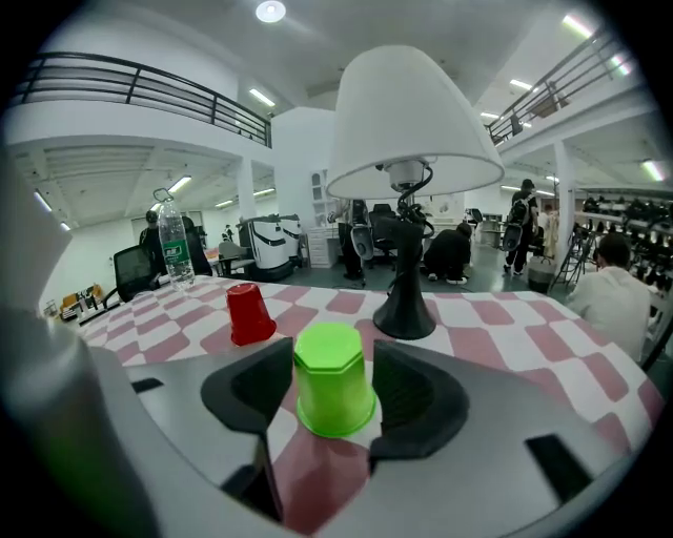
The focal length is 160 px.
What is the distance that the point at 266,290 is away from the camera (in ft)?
1.282

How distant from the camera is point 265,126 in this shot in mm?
3055

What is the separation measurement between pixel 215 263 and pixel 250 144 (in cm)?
247.9

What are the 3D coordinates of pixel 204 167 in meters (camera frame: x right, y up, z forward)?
(-3.056, 2.301, 2.822)

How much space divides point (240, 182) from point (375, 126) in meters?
3.492

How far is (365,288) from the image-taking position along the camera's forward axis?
2.063m

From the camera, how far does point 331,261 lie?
10.060 ft

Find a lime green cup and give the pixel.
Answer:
[333, 379]

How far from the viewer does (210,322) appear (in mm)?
251

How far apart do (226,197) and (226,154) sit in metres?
3.359

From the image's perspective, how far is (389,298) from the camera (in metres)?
0.233

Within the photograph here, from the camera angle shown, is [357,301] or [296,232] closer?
[357,301]

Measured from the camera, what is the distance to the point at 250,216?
9.234ft

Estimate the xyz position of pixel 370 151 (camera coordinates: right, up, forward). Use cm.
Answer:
(3.0, 8.8, 10.7)

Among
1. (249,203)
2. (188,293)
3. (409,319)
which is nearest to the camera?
(409,319)

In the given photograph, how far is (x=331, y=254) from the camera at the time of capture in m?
3.059

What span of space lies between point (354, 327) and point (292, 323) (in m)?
0.102

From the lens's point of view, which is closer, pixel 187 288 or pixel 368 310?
pixel 368 310
